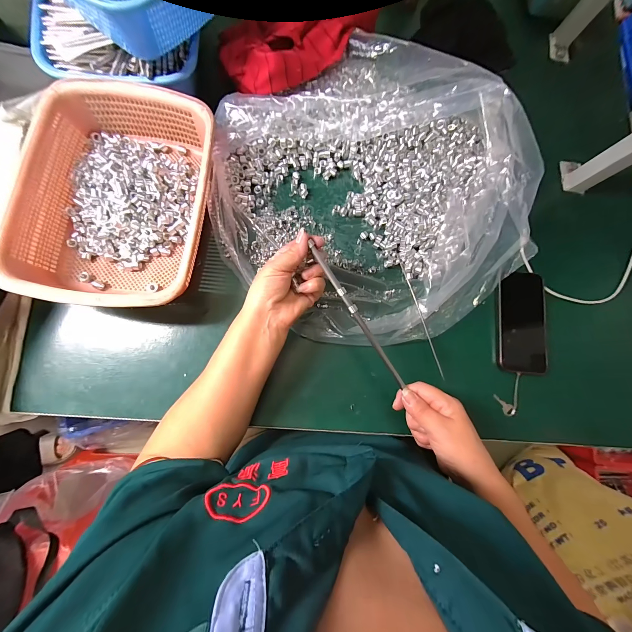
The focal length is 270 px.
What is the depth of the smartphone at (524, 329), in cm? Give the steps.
Edge pixels: (521, 272), (521, 374)
Actual span across the view: about 16.4 cm
Span in the image = 374 - 272 = 102 px
Depth = focal length * actual span / span in the image = 270 * 16.4 / 102 = 43.4 cm
